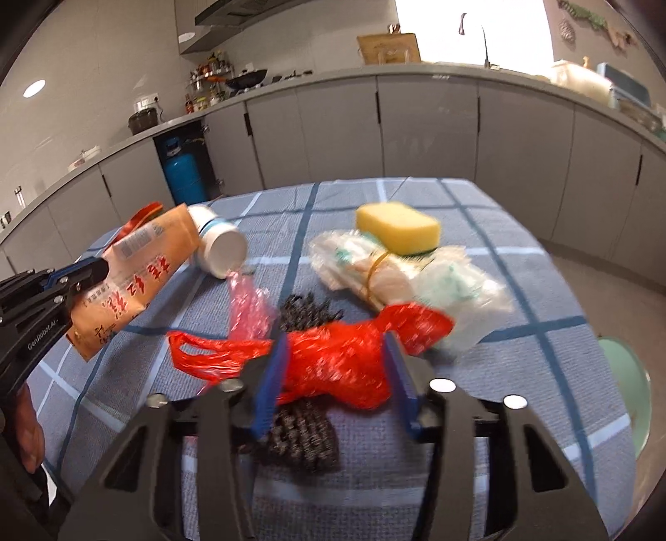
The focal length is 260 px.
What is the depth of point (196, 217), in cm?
25.1
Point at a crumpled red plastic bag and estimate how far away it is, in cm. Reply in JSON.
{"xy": [341, 354], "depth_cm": 11.7}
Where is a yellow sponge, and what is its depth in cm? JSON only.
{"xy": [398, 227], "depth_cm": 19.4}
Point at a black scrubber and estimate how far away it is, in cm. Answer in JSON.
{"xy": [304, 433], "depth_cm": 10.1}
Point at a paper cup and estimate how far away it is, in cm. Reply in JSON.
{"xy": [221, 246], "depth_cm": 23.3}
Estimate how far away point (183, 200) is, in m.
1.595
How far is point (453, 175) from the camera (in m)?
0.971
